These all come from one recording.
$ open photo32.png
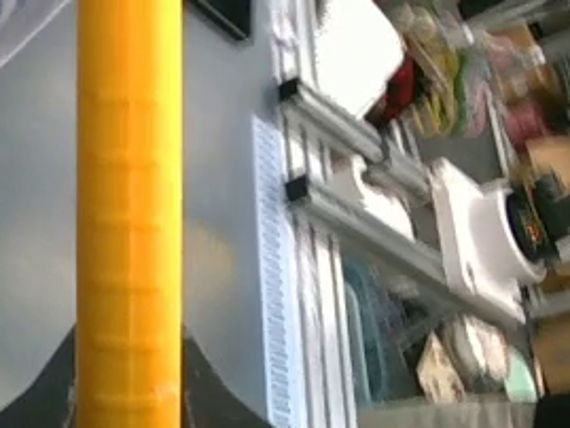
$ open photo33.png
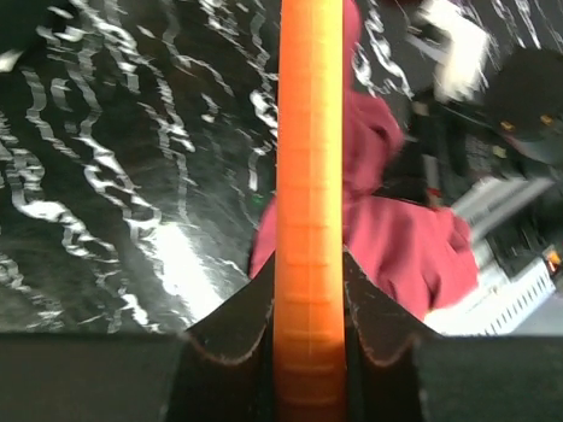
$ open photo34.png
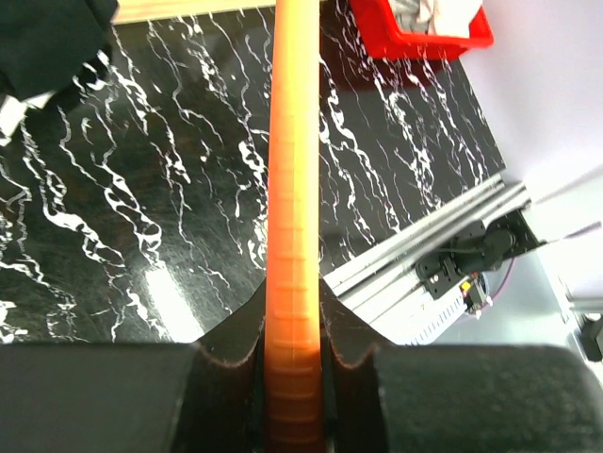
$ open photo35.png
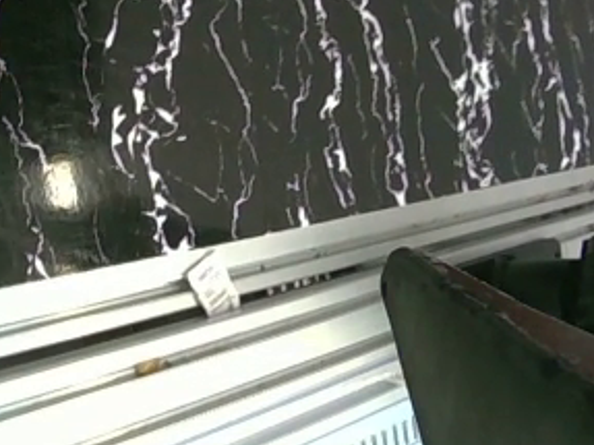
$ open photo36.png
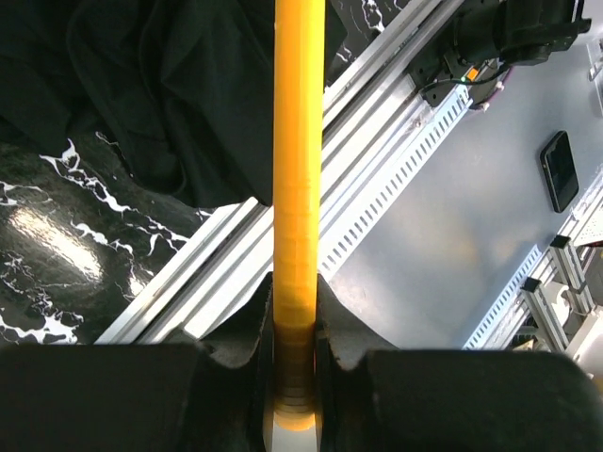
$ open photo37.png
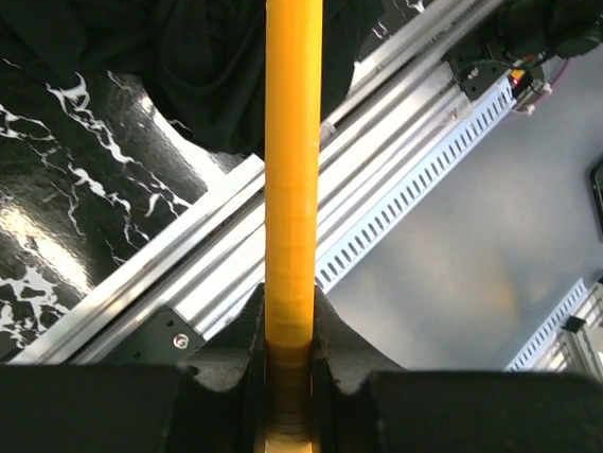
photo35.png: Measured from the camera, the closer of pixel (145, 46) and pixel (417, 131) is pixel (145, 46).
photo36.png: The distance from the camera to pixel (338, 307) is 103 millimetres.
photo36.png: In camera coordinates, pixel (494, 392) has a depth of 31 millimetres.
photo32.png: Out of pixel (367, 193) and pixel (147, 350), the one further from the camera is pixel (367, 193).
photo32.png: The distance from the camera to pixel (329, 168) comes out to 853 millimetres.
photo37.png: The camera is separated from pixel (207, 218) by 393 millimetres.
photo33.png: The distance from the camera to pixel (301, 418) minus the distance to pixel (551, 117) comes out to -172 millimetres.
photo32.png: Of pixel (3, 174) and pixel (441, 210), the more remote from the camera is pixel (441, 210).
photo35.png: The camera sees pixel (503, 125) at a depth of 721 millimetres.
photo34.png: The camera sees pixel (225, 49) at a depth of 483 millimetres.
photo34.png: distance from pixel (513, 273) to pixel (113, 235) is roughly 703 millimetres
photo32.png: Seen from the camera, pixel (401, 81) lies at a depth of 2334 millimetres.
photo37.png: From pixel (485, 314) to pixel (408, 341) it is 139 millimetres.
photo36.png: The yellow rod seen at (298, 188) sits 94 millimetres from the camera.
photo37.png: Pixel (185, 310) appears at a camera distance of 397 millimetres.
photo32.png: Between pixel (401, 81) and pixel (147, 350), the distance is 2301 millimetres.
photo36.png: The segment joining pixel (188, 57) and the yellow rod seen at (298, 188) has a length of 249 millimetres.
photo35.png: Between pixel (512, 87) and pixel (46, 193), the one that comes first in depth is pixel (46, 193).
